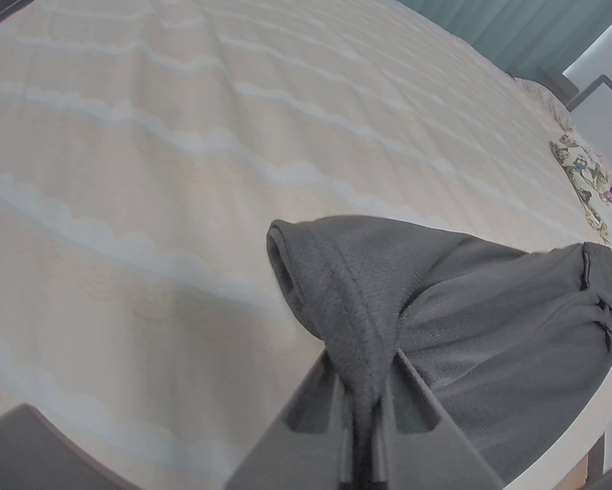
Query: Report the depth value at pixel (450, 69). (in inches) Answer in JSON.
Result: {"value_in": 15.3}
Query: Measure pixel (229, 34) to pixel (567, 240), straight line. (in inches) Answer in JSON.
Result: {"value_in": 21.6}
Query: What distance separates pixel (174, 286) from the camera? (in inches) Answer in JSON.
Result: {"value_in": 4.4}
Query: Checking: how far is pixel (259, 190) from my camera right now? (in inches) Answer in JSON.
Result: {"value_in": 5.6}
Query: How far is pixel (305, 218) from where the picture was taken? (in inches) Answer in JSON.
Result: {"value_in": 5.7}
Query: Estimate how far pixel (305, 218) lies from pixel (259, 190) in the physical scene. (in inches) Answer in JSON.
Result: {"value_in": 1.3}
